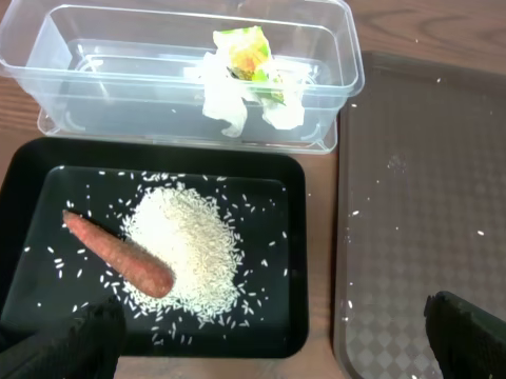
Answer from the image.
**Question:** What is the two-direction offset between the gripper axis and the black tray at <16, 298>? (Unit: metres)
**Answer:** Move the gripper 0.227 m left and 0.146 m down.

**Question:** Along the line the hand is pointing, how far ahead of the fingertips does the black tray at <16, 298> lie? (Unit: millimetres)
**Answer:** 155 mm.

